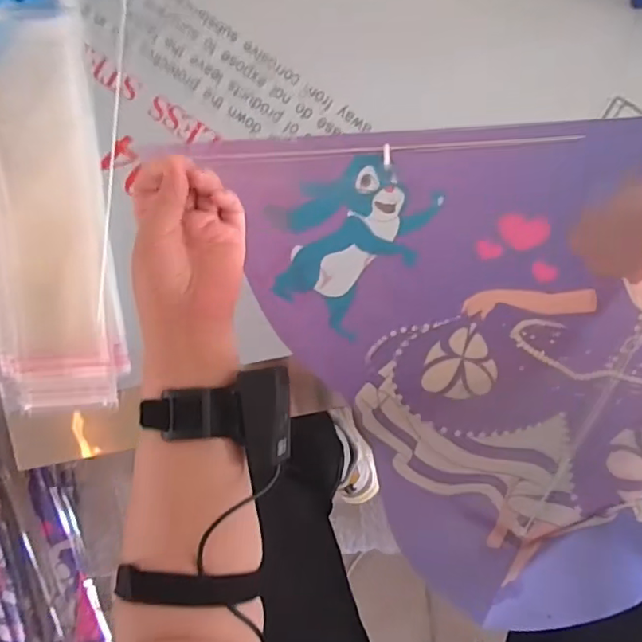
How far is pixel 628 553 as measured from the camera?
0.407 meters

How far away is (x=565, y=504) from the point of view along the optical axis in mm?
446

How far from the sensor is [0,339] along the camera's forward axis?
56.2cm

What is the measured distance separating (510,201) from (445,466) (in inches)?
9.74

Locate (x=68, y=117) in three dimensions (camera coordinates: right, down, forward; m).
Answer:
(-0.222, -0.180, 0.542)

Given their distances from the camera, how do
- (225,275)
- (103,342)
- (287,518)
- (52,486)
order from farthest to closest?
(52,486) → (103,342) → (287,518) → (225,275)

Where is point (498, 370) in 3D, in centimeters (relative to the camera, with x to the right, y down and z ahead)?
(16.3, 4.7, 49.6)

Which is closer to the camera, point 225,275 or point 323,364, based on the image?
point 225,275

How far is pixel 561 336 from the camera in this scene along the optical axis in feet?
1.610

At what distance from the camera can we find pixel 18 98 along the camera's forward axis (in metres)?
0.539

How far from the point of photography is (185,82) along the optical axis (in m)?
0.548

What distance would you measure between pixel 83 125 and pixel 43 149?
0.042 meters

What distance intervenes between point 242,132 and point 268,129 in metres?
0.024

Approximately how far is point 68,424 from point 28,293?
12.7 cm

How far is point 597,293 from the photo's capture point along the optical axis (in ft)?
1.598

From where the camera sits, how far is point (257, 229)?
0.526 m

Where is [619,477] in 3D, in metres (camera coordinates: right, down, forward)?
(0.242, 0.127, 0.429)

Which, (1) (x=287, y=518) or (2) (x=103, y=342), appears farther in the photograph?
(2) (x=103, y=342)

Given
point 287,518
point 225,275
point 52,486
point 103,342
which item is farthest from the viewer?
point 52,486

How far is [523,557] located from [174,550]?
282mm

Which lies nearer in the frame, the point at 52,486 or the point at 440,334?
the point at 440,334

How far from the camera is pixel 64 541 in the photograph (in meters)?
0.998

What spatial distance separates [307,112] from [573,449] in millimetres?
382
